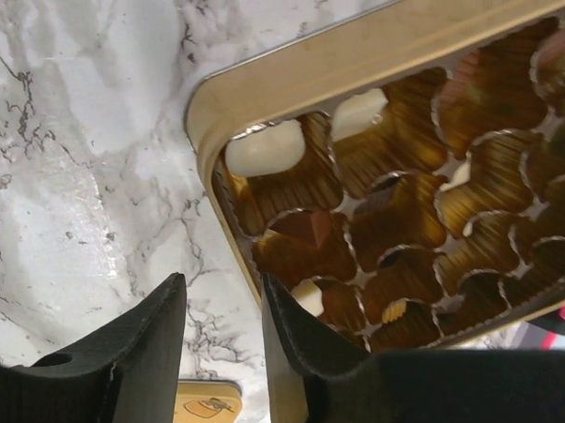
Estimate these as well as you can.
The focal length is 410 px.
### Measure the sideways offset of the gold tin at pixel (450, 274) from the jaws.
Right: 12.1 centimeters.

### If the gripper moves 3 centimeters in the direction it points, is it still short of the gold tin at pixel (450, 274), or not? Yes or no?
Yes.

